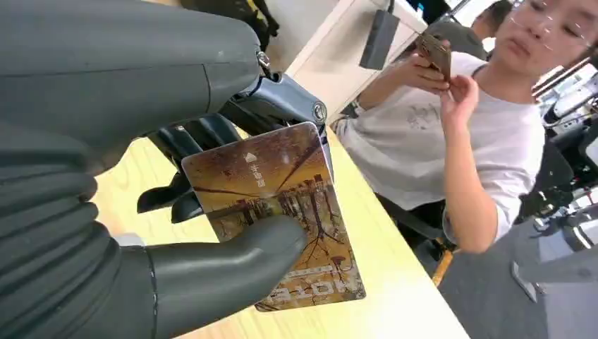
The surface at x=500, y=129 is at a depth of 58cm.
